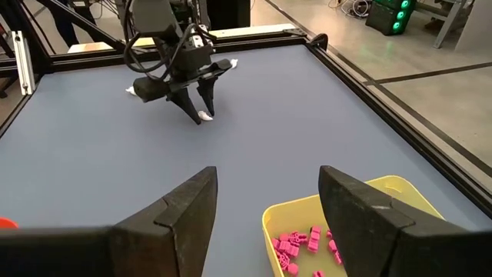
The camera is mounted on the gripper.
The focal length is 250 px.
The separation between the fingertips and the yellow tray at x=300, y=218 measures 21.2 centimetres.
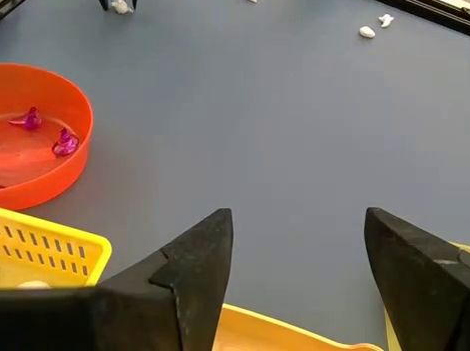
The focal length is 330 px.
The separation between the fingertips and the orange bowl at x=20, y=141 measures 27.0 centimetres.
